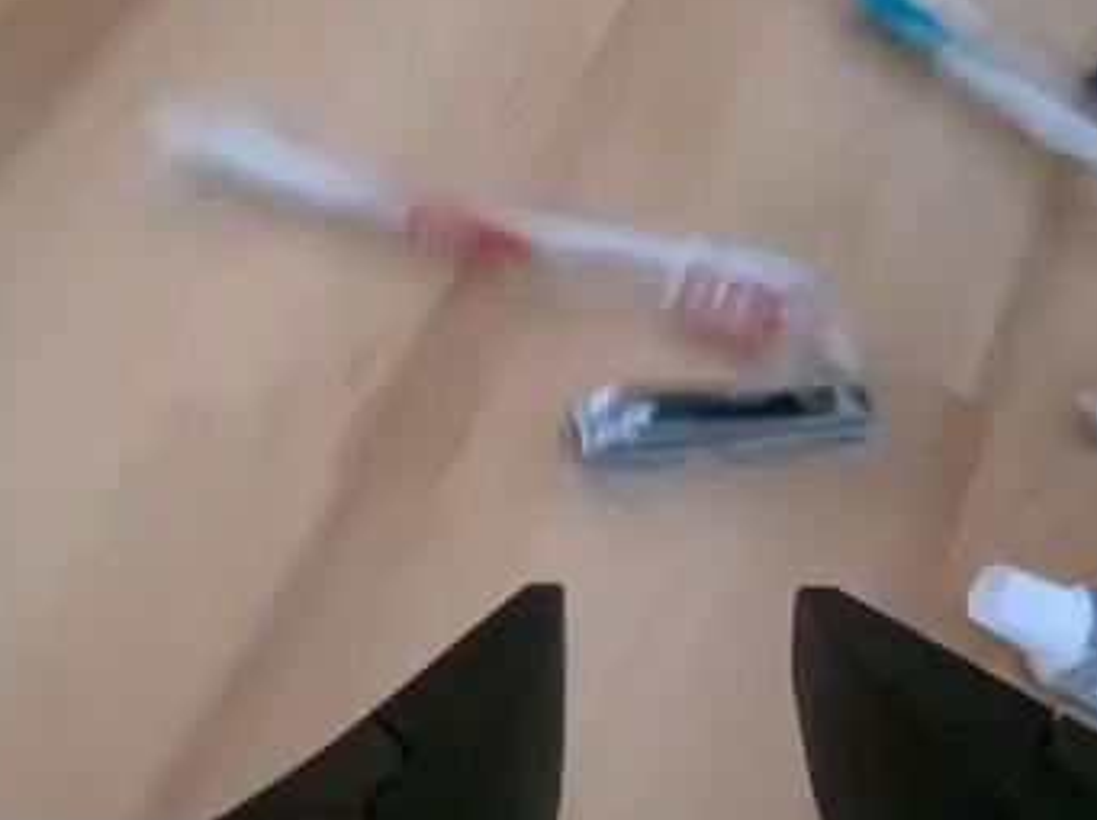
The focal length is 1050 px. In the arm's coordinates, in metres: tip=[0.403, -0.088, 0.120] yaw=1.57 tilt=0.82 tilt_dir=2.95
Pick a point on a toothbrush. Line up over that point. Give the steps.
Toothbrush: at (986, 75)
Spot straight below the gripper: (524, 806)
Gap right in the image ≈ 0.131 m
Gap up in the image ≈ 0.211 m
Image right, in the arm's axes = (cos(yaw), sin(yaw)) = (cos(1.57), sin(1.57)) = (0.001, 1.000)
Image up, in the arm's axes = (-sin(yaw), cos(yaw)) = (-1.000, 0.001)
Move = gap right × image right + gap up × image up = 0.131 × (0.001, 1.000) + 0.211 × (-1.000, 0.001) = (-0.211, 0.131) m
Goal = tip + move = (0.403, -0.088) + (-0.211, 0.131) = (0.192, 0.043) m
Length of the move = √((-0.211)² + 0.131²) = 0.248 m
Lined up already (within 0.02 m)? 0.248 ≥ 0.02, so no
